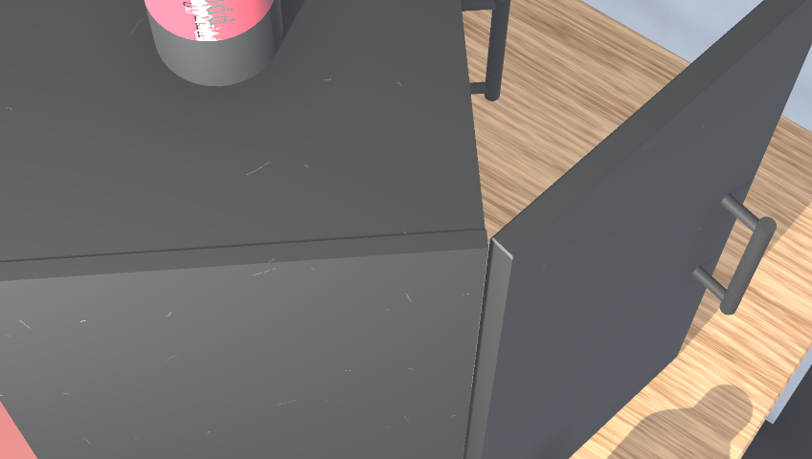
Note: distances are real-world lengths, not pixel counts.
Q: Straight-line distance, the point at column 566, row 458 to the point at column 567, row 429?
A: 0.09 m
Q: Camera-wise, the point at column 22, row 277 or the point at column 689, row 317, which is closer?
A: The point at column 22, row 277
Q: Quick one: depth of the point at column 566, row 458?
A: 1.25 m
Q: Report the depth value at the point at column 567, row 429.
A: 1.16 m
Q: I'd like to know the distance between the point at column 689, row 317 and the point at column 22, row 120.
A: 0.59 m
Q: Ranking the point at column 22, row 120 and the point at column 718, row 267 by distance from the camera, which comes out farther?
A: The point at column 718, row 267
